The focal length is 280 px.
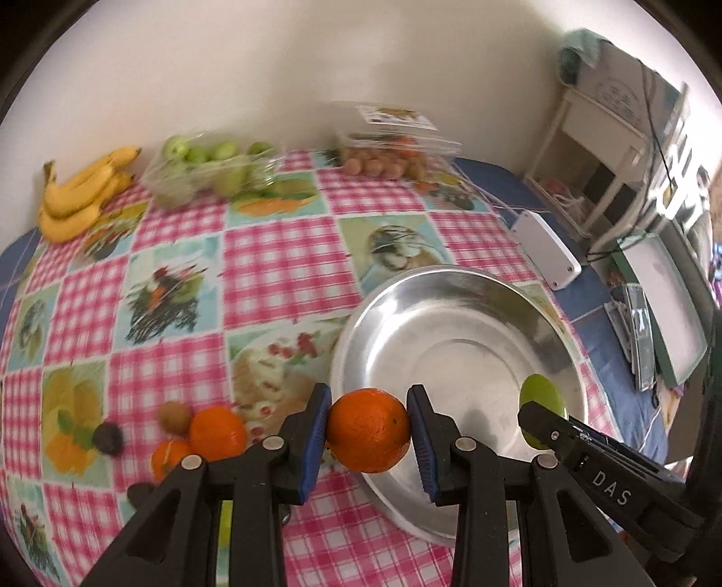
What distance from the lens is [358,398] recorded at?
0.364ft

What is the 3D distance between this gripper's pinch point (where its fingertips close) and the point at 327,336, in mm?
100

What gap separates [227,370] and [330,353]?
0.083m

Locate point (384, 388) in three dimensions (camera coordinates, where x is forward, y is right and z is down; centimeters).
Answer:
(20.6, 1.4, 5.3)

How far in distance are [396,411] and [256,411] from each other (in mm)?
121

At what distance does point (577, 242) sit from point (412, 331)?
0.470 m

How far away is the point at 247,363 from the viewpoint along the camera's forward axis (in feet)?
0.653

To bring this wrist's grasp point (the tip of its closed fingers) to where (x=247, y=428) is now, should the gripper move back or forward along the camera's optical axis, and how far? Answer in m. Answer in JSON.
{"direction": "forward", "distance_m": 0.044}

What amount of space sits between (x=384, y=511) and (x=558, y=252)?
1.156 ft

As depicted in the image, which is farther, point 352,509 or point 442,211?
point 442,211

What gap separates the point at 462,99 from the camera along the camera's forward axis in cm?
37.3

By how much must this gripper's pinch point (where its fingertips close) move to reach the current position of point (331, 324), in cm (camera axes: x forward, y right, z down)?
(9.9, -2.8, -2.9)

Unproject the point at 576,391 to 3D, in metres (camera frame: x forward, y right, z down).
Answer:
(0.200, 0.200, 0.070)

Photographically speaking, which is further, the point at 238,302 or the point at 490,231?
the point at 490,231

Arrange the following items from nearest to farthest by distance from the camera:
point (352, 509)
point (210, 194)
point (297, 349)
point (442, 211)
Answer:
point (352, 509), point (297, 349), point (210, 194), point (442, 211)

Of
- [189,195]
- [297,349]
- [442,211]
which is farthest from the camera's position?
[442,211]

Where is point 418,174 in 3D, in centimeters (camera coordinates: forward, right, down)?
(37.2, 8.0, -21.6)

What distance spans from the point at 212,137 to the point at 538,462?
463 mm

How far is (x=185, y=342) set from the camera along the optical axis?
0.640ft

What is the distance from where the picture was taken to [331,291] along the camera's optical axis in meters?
0.248

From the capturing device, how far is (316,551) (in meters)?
0.135

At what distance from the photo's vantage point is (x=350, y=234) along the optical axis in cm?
29.0

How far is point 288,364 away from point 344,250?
130mm

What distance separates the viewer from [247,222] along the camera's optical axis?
0.901 ft

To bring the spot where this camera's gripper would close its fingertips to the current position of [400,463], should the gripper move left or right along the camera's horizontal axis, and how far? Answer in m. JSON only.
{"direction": "right", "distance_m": 0.025}

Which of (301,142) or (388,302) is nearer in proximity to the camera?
(388,302)

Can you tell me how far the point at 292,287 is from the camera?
24.3 cm
